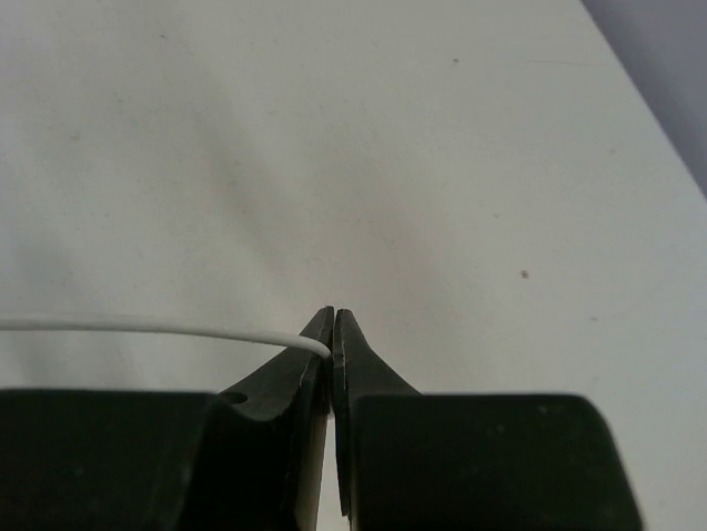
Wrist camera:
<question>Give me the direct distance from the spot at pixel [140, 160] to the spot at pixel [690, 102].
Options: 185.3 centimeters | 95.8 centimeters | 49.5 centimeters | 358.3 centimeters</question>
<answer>49.5 centimeters</answer>
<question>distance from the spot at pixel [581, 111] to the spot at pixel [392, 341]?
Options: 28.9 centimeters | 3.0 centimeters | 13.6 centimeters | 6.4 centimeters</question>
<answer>28.9 centimeters</answer>
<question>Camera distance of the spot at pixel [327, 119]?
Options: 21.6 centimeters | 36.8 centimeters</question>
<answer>36.8 centimeters</answer>
